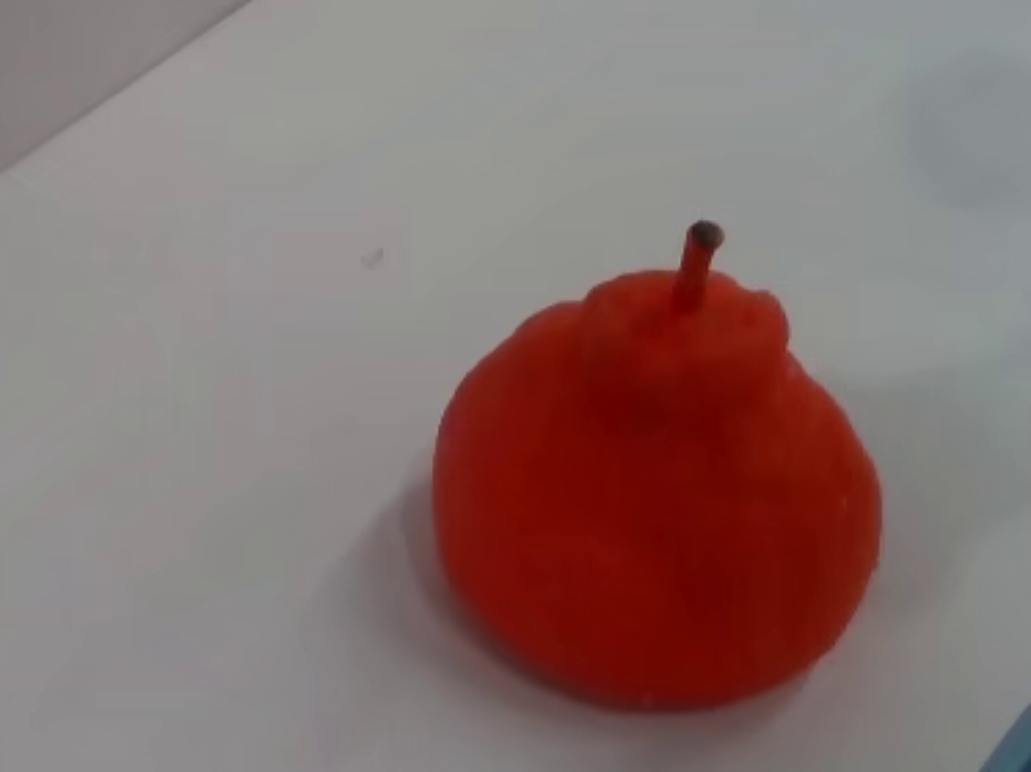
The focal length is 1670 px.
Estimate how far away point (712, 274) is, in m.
0.30
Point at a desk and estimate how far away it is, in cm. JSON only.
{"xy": [122, 583], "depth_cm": 33.8}
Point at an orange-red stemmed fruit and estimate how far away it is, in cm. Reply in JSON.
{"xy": [657, 497], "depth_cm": 29.2}
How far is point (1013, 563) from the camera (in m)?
0.35
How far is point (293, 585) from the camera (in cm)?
33.8
